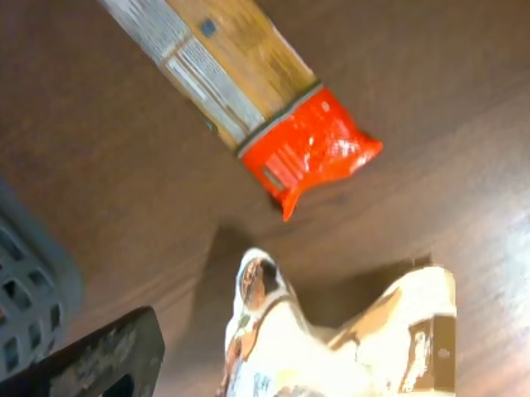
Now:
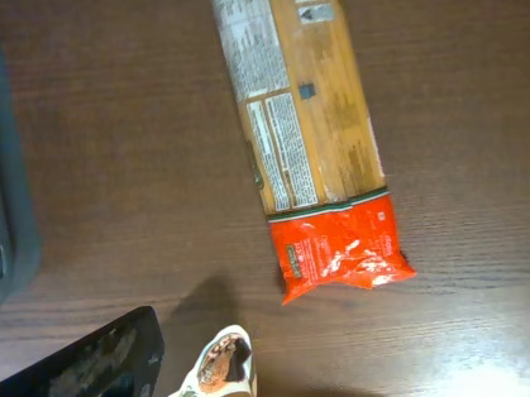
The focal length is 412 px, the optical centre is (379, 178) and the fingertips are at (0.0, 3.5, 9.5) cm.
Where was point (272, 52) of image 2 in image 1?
[160, 8]
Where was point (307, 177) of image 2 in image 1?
[245, 101]
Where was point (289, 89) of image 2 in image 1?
[191, 33]
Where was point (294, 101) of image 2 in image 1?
[201, 42]
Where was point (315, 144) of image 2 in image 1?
[238, 70]
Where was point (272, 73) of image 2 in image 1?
[171, 27]
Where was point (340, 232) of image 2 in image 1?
[296, 134]
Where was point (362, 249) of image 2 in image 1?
[321, 141]
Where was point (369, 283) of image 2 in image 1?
[347, 171]
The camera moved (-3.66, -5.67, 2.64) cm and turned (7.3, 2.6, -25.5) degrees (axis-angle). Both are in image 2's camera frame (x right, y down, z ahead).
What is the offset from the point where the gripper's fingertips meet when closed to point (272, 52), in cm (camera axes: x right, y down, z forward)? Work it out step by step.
Match in image 1: (160, 8)
Lens distortion: small
With the camera's turn undone = (160, 8) rotated by (-7.3, -2.6, 25.5) degrees = (230, -15)
Disparity in y = -15 - 52 = -67 px
Pixels from centre = -15 - 178 = -193 px
Depth = (focal length * move down - pixels from centre * move ahead) / disparity = (412 * (-5.67) - (-193) * 2.64) / (-67) = (-2336.04 - (-509.52)) / (-67) = -1826.52 / (-67) = 27.3 cm
Right of the camera = (x - centre x) * depth / focal length = (272 - 379) * 27.3 / 412 = -7.1 cm
Down from the camera = (y - centre y) * depth / focal length = (52 - 178) * 27.3 / 412 = -8.3 cm
Offset = (right, down, depth) - fingertips = (-7.1, -8.3, 27.3) - (0.0, 3.5, 9.5) = (-7.1, -11.8, 17.8) cm
Between the fingers? no
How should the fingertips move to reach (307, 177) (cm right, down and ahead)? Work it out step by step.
Match in image 1: (245, 101)
Lens distortion: small
With the camera's turn undone = (245, 101) rotated by (-7.3, -2.6, 25.5) degrees = (263, 99)
Disparity in y = 99 - 177 = -78 px
Pixels from centre = 99 - 178 = -79 px
Depth = (focal length * move down - pixels from centre * move ahead) / disparity = (412 * (-5.67) - (-79) * 2.64) / (-78) = (-2336.04 - (-208.56)) / (-78) = -2127.48 / (-78) = 27.3 cm
Right of the camera = (x - centre x) * depth / focal length = (307 - 379) * 27.3 / 412 = -4.8 cm
Down from the camera = (y - centre y) * depth / focal length = (177 - 178) * 27.3 / 412 = -0.1 cm
Offset = (right, down, depth) - fingertips = (-4.8, -0.1, 27.3) - (0.0, 3.5, 9.5) = (-4.8, -3.6, 17.8) cm
Between the fingers? no
